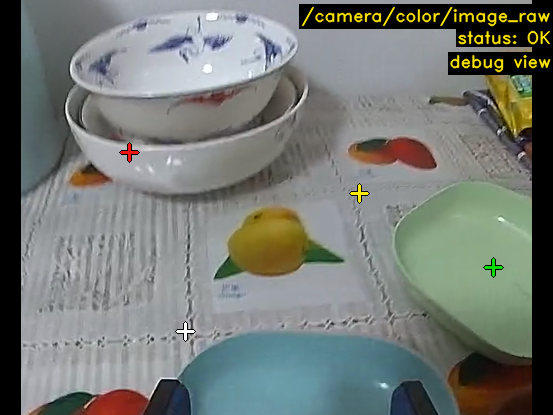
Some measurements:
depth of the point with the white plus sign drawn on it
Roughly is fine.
approx. 11 inches
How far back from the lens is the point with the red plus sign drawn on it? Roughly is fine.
approx. 12 inches
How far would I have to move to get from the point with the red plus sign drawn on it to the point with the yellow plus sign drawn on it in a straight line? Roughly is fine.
approx. 7 inches
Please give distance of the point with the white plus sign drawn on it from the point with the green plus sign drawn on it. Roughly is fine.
approx. 9 inches
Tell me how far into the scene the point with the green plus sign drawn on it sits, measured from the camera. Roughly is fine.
approx. 13 inches
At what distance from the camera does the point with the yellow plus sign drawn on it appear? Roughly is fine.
approx. 15 inches
